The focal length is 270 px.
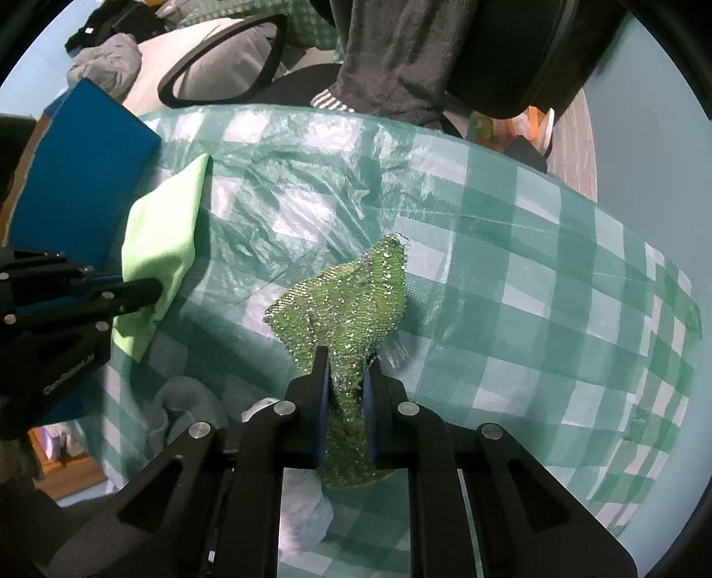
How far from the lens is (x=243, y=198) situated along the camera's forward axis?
0.527 feet

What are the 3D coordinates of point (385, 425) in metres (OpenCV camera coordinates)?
(0.012, 0.040, 0.071)

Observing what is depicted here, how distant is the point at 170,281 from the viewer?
0.149 metres

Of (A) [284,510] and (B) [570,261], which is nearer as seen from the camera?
(A) [284,510]

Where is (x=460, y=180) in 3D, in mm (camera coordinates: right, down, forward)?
(68, -63, 142)

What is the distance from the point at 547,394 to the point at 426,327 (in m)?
0.089

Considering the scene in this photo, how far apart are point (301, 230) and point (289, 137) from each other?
70 mm

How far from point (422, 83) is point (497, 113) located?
0.384ft

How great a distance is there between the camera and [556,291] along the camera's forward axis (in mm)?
127

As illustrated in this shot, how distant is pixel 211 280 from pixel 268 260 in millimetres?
41

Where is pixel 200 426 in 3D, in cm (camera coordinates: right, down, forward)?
(-4.2, 4.0, 6.5)

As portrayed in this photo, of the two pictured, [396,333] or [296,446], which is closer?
[296,446]

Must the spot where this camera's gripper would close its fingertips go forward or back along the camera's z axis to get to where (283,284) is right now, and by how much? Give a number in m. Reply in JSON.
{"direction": "forward", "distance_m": 0.021}

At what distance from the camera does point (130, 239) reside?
0.137 m

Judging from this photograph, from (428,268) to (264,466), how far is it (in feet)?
0.393

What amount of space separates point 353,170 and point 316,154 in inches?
1.06

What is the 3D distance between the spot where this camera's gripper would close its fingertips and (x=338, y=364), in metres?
0.015

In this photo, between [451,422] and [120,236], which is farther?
[120,236]

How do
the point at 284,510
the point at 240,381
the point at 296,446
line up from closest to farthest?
the point at 296,446 < the point at 284,510 < the point at 240,381

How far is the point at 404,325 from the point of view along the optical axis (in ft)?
0.455

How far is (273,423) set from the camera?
6.9 centimetres

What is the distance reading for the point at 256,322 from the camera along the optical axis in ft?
0.491

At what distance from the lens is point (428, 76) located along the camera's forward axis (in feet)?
0.956

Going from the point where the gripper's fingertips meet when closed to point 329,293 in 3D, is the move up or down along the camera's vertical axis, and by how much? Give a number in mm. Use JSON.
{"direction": "up", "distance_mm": 34}

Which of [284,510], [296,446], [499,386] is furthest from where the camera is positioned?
[499,386]

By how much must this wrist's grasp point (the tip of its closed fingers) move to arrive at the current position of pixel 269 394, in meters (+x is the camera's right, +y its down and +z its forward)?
(-0.044, 0.024, 0.015)

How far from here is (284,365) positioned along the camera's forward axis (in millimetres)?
145
